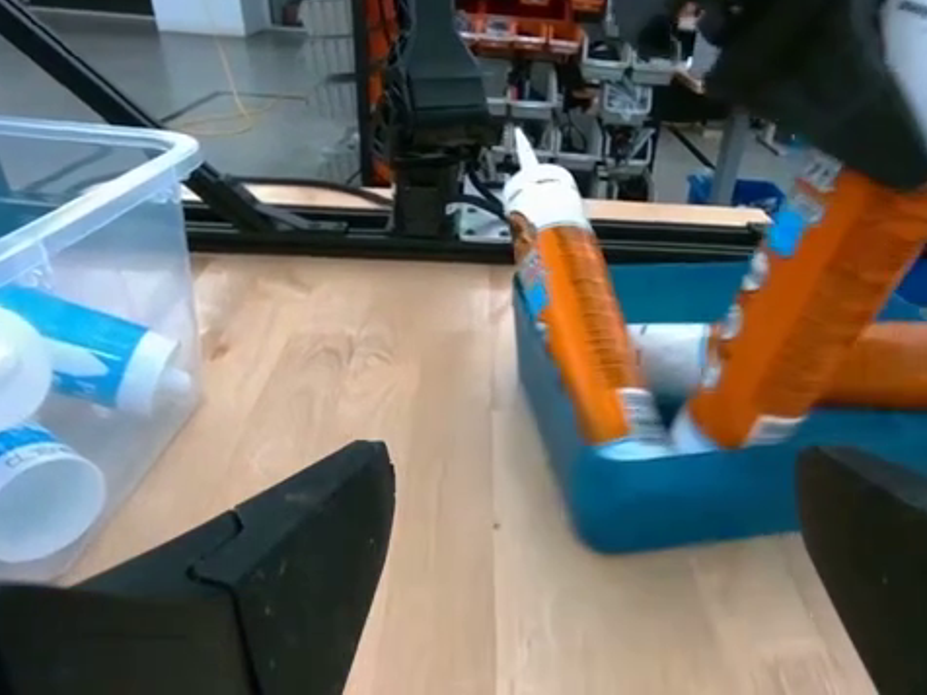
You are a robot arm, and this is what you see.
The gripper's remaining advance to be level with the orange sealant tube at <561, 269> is 23 cm.
